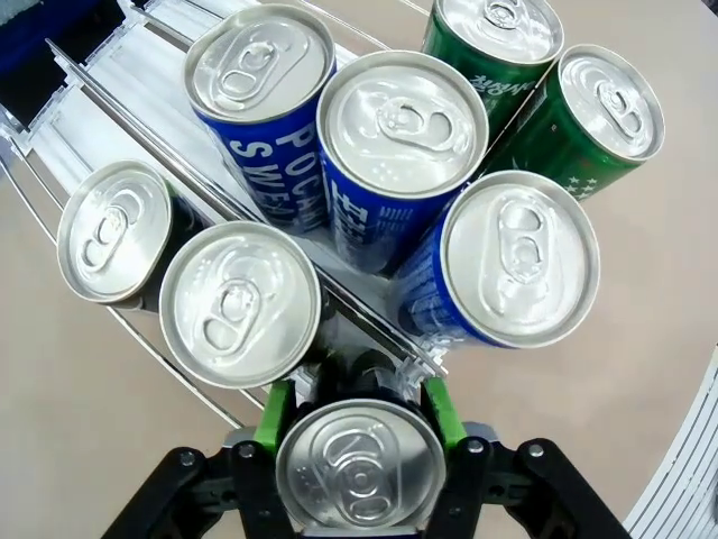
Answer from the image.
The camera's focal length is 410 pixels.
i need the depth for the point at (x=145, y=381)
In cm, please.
23.3
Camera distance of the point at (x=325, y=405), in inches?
4.2
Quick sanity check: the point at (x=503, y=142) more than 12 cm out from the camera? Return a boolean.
true
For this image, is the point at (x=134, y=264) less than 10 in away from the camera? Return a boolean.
true
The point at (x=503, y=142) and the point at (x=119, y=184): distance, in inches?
6.4
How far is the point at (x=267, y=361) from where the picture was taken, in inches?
4.7
